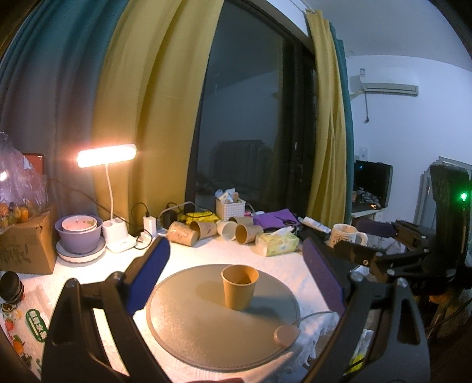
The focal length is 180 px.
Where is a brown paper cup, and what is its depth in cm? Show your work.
Pixel: (179, 233)
Edges: (168, 229), (197, 240)
Size in pixels = sqrt((197 - 168)^2 + (240 - 229)^2) = 31 px
Actual size: about 10.2 cm
Distance from the camera = focal length * actual size / size in pixels = 180 * 10.2 / 31 = 59.2 cm
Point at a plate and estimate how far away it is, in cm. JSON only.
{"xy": [100, 250], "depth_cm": 38.4}
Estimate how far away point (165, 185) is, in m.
0.61
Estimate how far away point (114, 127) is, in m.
0.42
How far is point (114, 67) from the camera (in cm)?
34.8
